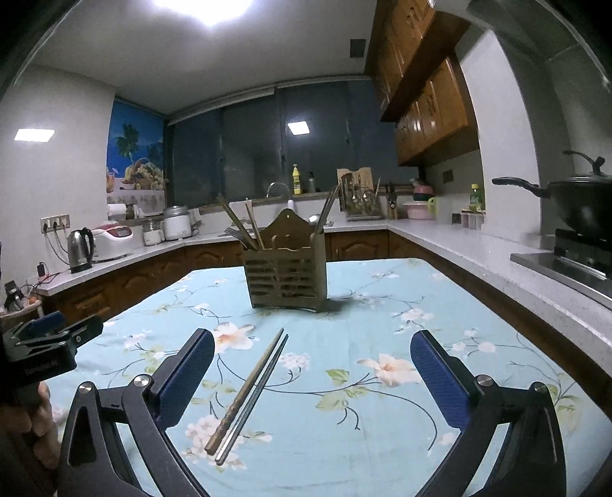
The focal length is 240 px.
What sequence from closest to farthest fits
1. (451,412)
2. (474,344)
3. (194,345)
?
1. (451,412)
2. (194,345)
3. (474,344)

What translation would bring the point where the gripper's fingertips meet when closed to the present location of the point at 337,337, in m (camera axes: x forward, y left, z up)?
(0.192, -0.037, -0.070)

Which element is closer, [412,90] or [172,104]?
[412,90]

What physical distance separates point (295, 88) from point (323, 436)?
2563mm

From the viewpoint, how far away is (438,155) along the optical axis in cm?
133.2

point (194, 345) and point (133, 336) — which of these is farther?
point (133, 336)

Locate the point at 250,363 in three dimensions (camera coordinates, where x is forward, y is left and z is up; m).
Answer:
(0.272, 0.076, -0.128)

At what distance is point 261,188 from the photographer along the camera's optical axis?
2118 millimetres

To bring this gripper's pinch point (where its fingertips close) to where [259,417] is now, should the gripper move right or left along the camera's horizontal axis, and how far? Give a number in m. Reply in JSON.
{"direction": "left", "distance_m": 0.049}

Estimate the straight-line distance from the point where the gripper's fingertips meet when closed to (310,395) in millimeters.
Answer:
129

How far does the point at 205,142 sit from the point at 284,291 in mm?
2390

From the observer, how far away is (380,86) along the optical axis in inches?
57.76

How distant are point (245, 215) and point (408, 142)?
1.483 meters

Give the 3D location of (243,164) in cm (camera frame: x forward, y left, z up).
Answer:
(210.8, 66.3, 96.0)

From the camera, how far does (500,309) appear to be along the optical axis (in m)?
0.317

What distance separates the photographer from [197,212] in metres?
2.048

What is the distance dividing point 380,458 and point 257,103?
2621mm

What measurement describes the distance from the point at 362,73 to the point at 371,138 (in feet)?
2.405

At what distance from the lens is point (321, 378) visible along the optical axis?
23.8 cm

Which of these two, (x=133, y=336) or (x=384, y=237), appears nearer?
(x=133, y=336)

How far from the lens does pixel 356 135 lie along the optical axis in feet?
6.307

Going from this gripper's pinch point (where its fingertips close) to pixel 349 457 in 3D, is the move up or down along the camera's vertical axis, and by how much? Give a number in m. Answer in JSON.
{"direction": "down", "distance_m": 0.114}

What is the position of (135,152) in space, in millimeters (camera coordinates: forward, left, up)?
(1637, 1703, 1073)

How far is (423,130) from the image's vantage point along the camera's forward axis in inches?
44.99

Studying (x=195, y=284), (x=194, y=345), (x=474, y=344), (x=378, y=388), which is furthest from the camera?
(x=195, y=284)

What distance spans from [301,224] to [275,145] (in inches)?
75.76

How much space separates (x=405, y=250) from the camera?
1.016 metres
